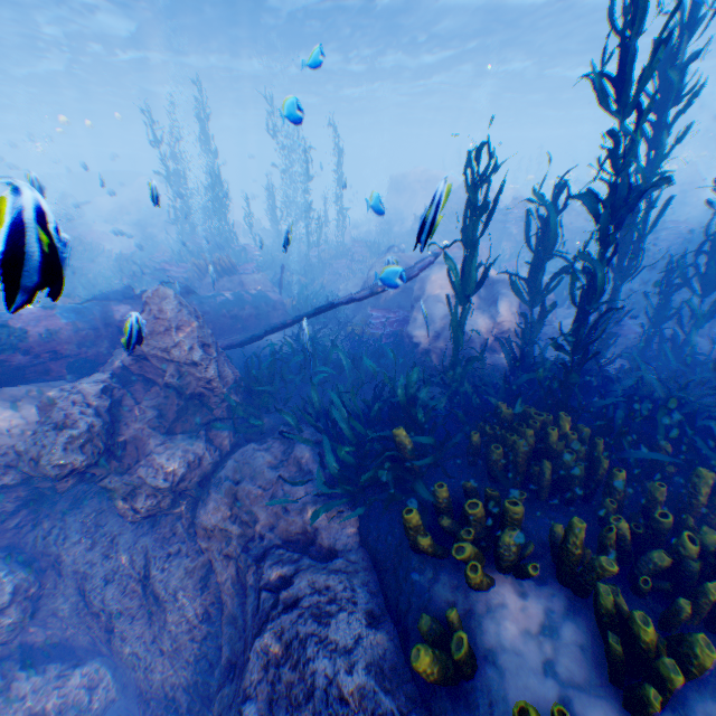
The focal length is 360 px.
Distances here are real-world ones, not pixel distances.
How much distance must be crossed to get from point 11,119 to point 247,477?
60.8m

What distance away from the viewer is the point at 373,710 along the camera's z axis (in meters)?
2.66

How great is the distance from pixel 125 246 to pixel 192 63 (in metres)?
14.3

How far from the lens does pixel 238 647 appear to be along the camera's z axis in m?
4.05

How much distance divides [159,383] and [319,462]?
11.3ft

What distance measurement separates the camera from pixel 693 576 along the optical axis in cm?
276

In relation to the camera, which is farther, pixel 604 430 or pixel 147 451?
pixel 147 451

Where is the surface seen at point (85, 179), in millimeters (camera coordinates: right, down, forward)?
(-29367, -19237, 38594)

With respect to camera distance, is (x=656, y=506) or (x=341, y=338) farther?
(x=341, y=338)

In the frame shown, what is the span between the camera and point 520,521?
10.6ft

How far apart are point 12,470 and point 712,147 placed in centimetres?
6651

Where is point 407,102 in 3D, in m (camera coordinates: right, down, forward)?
(5.35, -27.47, 38.47)

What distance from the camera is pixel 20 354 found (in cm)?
607

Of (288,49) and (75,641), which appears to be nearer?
(75,641)

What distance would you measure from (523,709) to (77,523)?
23.6ft

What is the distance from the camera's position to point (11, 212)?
1.21m

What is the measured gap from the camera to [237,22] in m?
20.2

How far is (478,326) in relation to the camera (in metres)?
7.76

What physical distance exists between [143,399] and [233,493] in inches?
97.6

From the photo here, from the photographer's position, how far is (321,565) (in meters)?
3.96

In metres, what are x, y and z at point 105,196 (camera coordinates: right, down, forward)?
(-27.79, -17.81, 39.44)

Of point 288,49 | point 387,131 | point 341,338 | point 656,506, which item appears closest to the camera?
point 656,506

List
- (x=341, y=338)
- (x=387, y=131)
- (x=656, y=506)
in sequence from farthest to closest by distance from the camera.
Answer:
(x=387, y=131) > (x=341, y=338) > (x=656, y=506)
